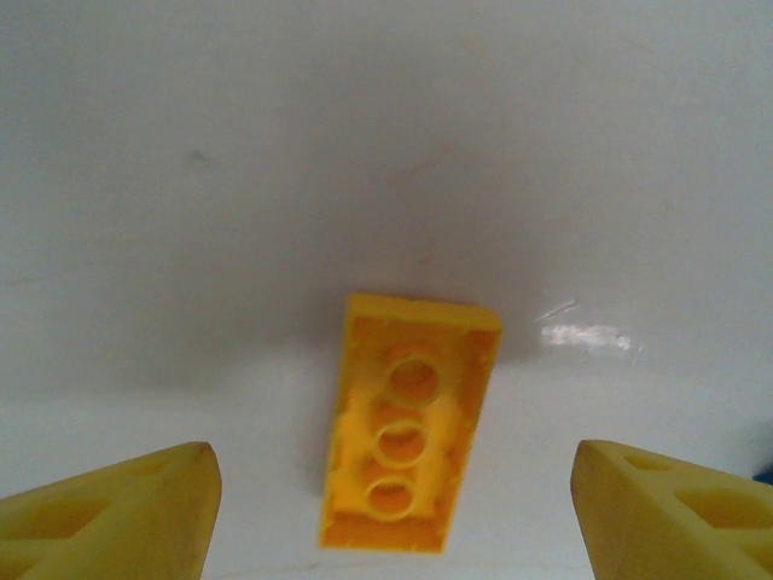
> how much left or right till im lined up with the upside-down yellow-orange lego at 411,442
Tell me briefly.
Approximately 0.4 centimeters right.
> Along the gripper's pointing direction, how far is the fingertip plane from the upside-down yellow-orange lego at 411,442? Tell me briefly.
Looks like 1.3 centimeters.
